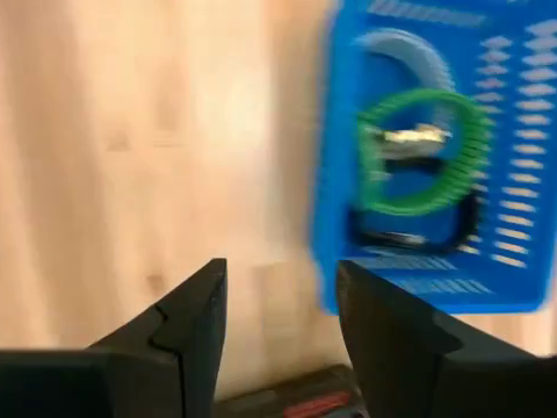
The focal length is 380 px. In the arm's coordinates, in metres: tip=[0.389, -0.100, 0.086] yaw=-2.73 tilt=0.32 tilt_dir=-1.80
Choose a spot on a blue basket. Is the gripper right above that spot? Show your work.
Blue basket: at (525, 174)
Where the gripper would land: (232, 228)
Gap right in the image: about 0.136 m
Gap up in the image: about 0.029 m
Image right, in the arm's axes = (cos(yaw), sin(yaw)) = (cos(-2.73), sin(-2.73)) = (-0.916, -0.400)
Image up, in the arm's axes = (-sin(yaw), cos(yaw)) = (0.400, -0.916)
Move = gap right * image right + gap up * image up = 0.136 * (-0.916, -0.400) + 0.029 * (0.400, -0.916) = (-0.113, -0.081) m
Goal = tip + move = (0.389, -0.100) + (-0.113, -0.081) = (0.276, -0.181) m
Length of the move = sqrt((-0.113)^2 + (-0.081)^2) = 0.139 m
Lined up (within 0.02 m)? 0.139 >= 0.02, so no
